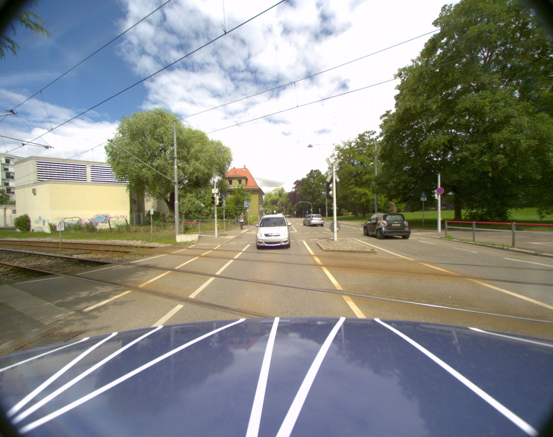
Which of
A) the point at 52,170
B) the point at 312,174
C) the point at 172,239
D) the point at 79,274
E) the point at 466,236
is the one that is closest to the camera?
the point at 79,274

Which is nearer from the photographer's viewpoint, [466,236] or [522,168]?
[466,236]

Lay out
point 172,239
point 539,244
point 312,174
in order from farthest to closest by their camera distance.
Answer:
point 312,174
point 172,239
point 539,244

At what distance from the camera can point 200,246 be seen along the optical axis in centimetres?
1156

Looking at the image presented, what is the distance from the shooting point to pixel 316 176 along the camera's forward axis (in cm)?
7662

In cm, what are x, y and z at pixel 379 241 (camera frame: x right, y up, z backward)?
(490, -101, -939)

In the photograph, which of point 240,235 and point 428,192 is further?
point 428,192

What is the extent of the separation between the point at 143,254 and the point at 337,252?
30.2ft

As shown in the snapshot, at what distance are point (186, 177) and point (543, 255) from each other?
110 feet

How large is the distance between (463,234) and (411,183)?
8381mm

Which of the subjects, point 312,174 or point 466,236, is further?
point 312,174

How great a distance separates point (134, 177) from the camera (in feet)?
81.9

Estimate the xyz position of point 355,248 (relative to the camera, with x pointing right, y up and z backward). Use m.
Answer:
(3.08, -1.10, -7.71)

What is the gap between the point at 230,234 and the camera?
16579mm

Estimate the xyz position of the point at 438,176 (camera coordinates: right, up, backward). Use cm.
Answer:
(1388, 381, -1679)

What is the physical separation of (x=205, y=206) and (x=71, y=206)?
733 inches

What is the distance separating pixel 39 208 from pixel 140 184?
14307 mm

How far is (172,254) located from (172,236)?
30.6ft

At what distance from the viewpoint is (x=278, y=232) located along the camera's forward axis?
9.19m

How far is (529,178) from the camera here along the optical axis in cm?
1289

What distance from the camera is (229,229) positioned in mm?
19069

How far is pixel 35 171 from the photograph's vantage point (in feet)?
93.3

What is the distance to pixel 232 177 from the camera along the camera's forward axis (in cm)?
4086
